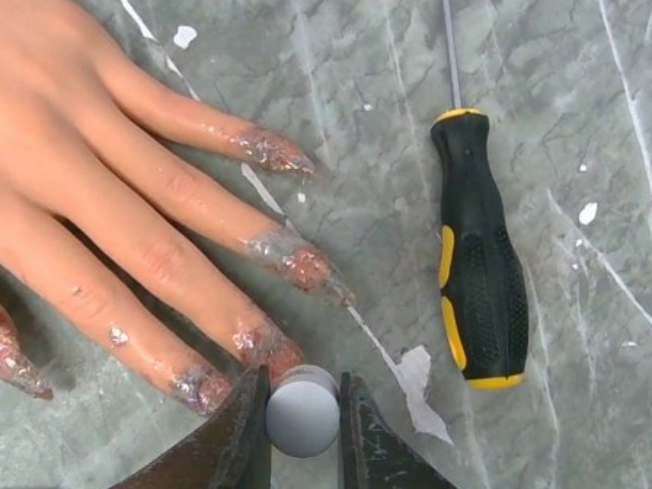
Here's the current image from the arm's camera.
Question: To line up with the black-and-yellow screwdriver located at [478, 272], should the gripper head left or head right?
Answer: right

Question: Where the round grey brush cap located at [301, 409] currently is, that's where the black-and-yellow screwdriver located at [478, 272] should go; what's the move in the camera's left/right, up/down and forward/back directions?
Answer: left by 4.8cm / down by 3.1cm / back by 5.6cm

